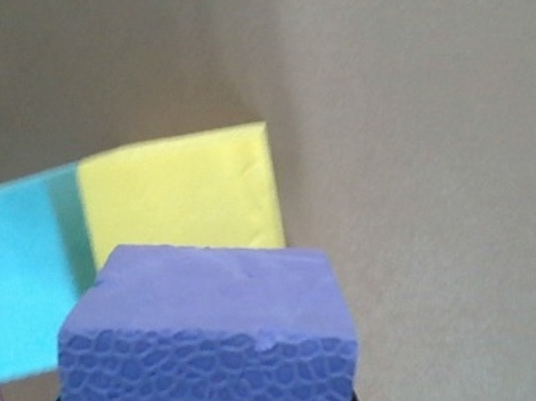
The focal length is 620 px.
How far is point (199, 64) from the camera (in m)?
0.245
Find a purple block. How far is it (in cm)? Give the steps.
Pixel: (207, 360)
Endpoints: (63, 399), (350, 399)
Span in the image = 350 - 63 = 287 px
True span ~ 5.6 cm
Distance = focal length * true span / span in the image = 620 * 5.6 / 287 = 12.1 cm
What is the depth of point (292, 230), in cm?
25.2
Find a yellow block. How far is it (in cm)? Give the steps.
Pixel: (201, 190)
Endpoints: (85, 215), (275, 183)
Span in the image = sqrt((275 - 85)**2 + (215 - 183)**2) = 193 px
True span ~ 6.0 cm
Distance = focal length * true span / span in the image = 620 * 6.0 / 193 = 19.3 cm
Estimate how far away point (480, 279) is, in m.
0.252
